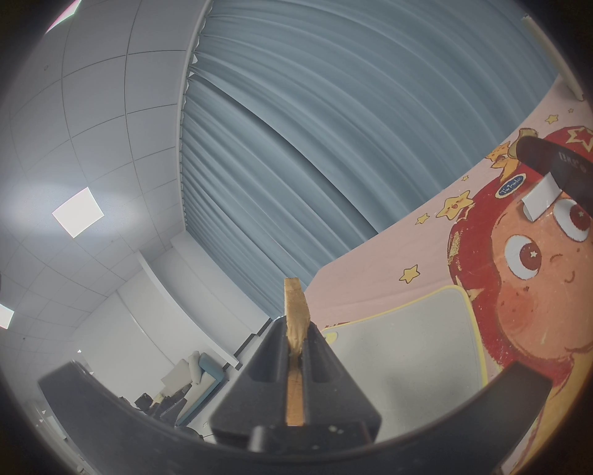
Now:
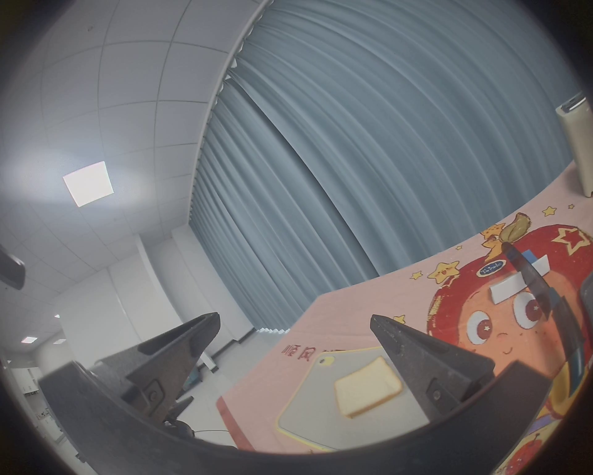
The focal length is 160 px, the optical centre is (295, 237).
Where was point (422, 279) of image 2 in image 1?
[430, 220]
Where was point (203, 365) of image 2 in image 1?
[227, 365]
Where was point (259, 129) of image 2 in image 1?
[231, 115]
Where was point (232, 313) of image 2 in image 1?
[246, 307]
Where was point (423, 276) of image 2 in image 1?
[430, 217]
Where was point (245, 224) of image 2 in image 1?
[238, 216]
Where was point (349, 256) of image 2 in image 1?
[347, 225]
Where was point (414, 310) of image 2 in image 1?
[427, 256]
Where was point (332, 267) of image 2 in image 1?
[333, 241]
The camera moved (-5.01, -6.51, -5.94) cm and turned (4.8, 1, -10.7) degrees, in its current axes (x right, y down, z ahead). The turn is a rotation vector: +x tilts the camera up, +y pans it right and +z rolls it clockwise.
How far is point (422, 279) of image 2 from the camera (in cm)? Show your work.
Match in image 1: (430, 220)
Lens distortion: too large to triangulate
Depth ~ 33.0 cm
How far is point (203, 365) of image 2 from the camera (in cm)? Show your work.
Match in image 1: (227, 365)
Lens distortion: too large to triangulate
Depth ~ 242.4 cm
